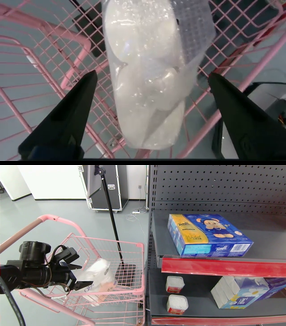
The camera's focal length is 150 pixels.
**Question:** Compute the depth of the point at (49,33) in camera coordinates. Measure in meters. No need to be exact. Answer in a sentence.
**Answer:** The depth is 0.36 meters.

